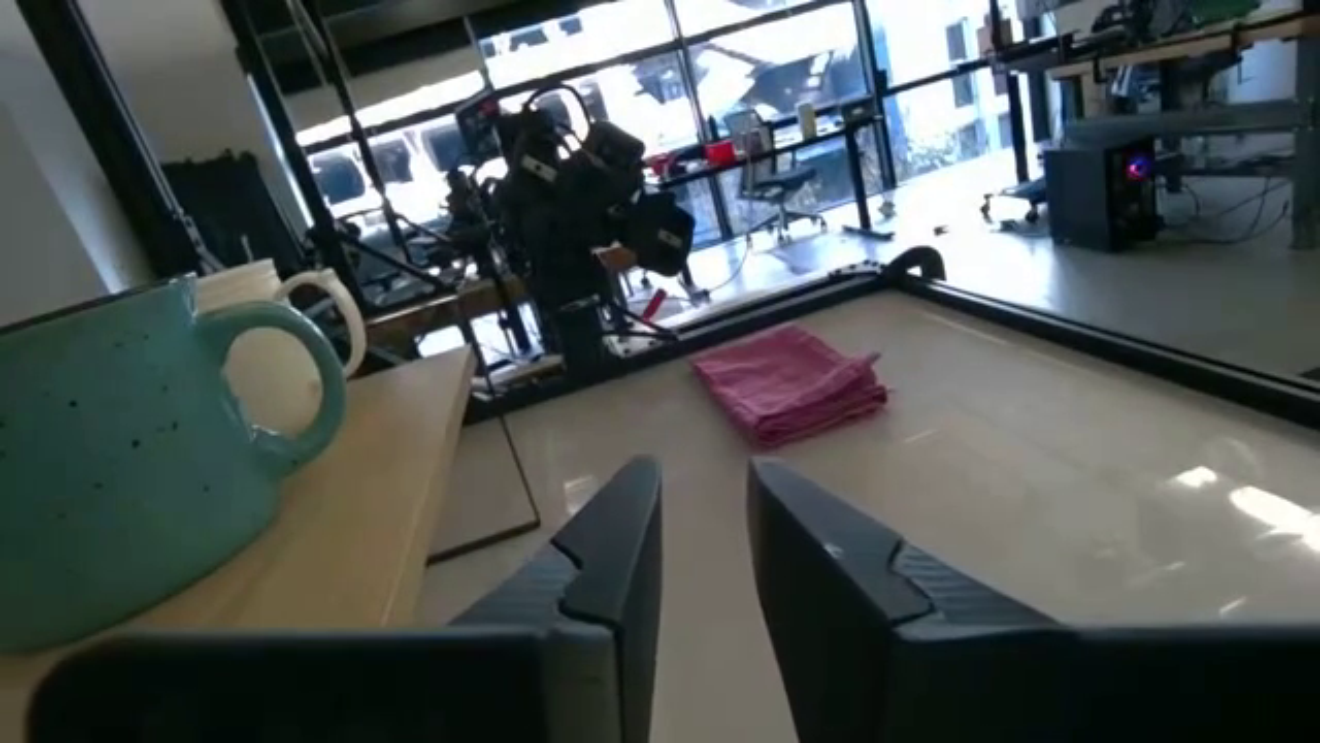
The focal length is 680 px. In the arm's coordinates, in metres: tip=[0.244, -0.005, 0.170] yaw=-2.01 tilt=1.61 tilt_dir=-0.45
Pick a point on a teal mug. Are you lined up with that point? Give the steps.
Teal mug: pixel (124, 442)
Going straight down, the gripper lands: below the picture
Error right in the picture: about -0.174 m
Error up in the picture: about 0.085 m
Picture right, in the arm's axes = (cos(yaw), sin(yaw)) = (cos(-2.01), sin(-2.01)) = (-0.425, -0.905)
Picture up, in the arm's axes = (-sin(yaw), cos(yaw)) = (0.905, -0.425)
Move = error right * picture right + error up * picture up = -0.174 * (-0.425, -0.905) + 0.085 * (0.905, -0.425) = (0.151, 0.121) m
Goal = tip + move = (0.244, -0.005) + (0.151, 0.121) = (0.395, 0.116) m
Distance to move = sqrt(0.151^2 + 0.121^2) = 0.193 m
Lined up (within 0.02 m)? 0.193 >= 0.02, so no
